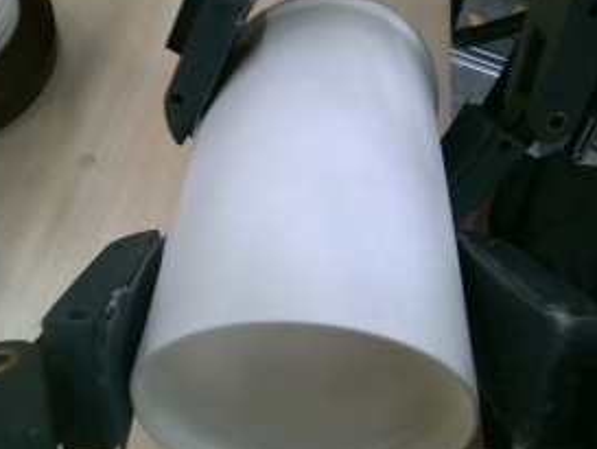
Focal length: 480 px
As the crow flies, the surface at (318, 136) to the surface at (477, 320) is 4 cm.
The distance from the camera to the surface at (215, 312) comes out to 6 cm.
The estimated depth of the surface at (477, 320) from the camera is 8 cm.
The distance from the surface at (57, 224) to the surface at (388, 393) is 13 cm.
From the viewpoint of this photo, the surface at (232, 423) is 7 cm away.
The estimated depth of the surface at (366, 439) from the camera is 8 cm.
